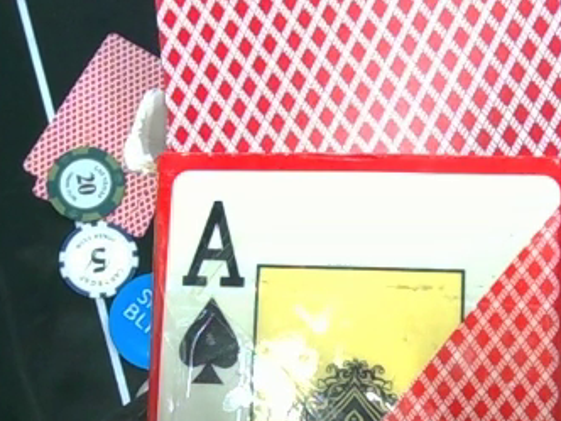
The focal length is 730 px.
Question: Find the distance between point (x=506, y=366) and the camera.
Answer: approx. 10.2 cm

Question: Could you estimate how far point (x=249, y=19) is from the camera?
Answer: approx. 12.1 cm

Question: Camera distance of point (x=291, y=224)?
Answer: approx. 11.2 cm

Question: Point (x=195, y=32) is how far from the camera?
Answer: approx. 12.2 cm

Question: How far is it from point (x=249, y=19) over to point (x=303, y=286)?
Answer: approx. 4.3 cm

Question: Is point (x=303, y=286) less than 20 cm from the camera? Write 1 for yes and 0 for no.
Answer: 1

